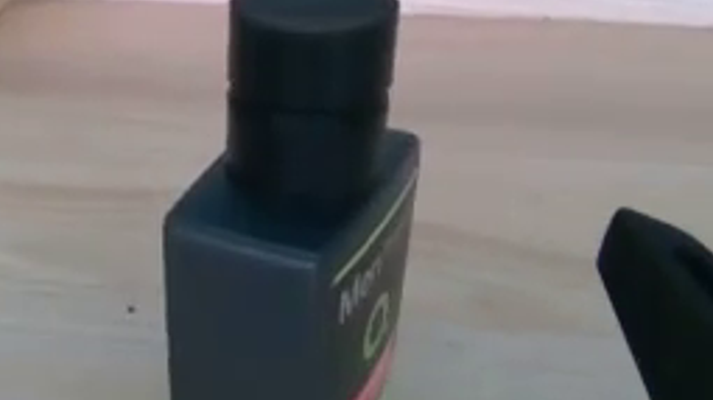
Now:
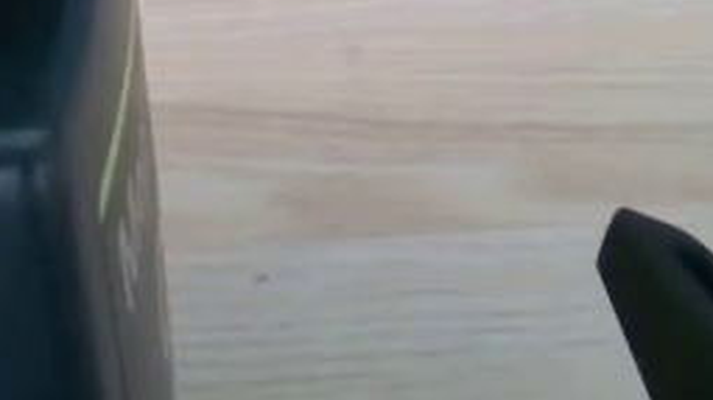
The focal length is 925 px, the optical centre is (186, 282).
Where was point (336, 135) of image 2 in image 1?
[515, 259]
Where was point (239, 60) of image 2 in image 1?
[452, 193]
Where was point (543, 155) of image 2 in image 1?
hidden
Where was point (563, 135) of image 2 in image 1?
hidden
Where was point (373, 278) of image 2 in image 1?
[525, 358]
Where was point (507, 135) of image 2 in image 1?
hidden
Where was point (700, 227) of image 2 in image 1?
out of view
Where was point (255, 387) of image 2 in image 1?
out of view
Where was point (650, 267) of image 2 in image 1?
on the gripper
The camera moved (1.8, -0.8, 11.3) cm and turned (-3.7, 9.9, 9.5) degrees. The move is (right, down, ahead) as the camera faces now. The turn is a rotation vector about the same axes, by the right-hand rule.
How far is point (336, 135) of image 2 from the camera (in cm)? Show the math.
Same point in image 1: (515, 259)
Lens distortion: small
With the camera's turn undone = (515, 259) rotated by (3.7, -9.9, -9.5) degrees = (333, 162)
Disparity in y = 162 − 135 = 27 px
Pixels from centre = 162 − 282 = -120 px
Depth = (focal length × move down − pixels from centre × move ahead) ÷ disparity = (925 × (-0.8) − (-120) × 11.3) ÷ 27 = (-740 − (-1356)) ÷ 27 = 616 ÷ 27 = 22.8 cm
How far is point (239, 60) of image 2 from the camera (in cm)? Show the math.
Same point in image 1: (452, 193)
Lens distortion: small
With the camera's turn undone = (452, 193) rotated by (3.7, -9.9, -9.5) degrees = (265, 107)
Disparity in y = 107 − 60 = 47 px
Pixels from centre = 107 − 282 = -175 px
Depth = (focal length × move down − pixels from centre × move ahead) ÷ disparity = (925 × (-0.8) − (-175) × 11.3) ÷ 47 = (-740 − (-1977.5)) ÷ 47 = 1237.5 ÷ 47 = 26.3 cm
